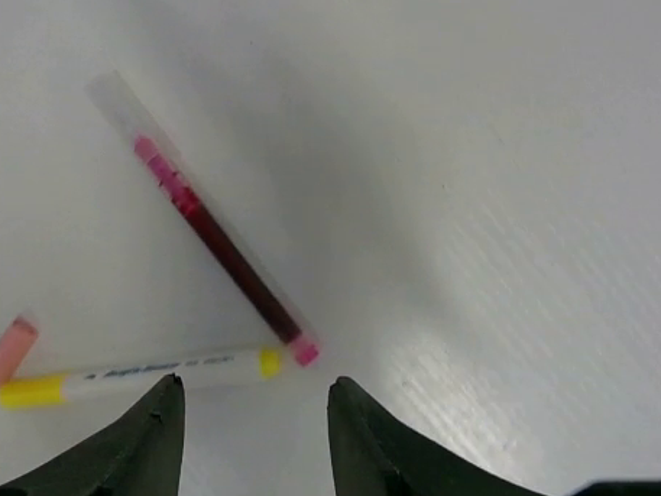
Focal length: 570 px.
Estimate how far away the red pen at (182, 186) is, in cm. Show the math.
Real size ≈ 14.4 cm
Edge pixels: (100, 79), (315, 359)
Apparent size = √((315 − 100)² + (359 − 79)²) = 353 px
Depth = focal length × real size ÷ apparent size = 570 × 14.4 ÷ 353 = 23.3 cm
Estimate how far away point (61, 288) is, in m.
0.243
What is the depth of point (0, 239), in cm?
24.4
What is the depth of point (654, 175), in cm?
20.7
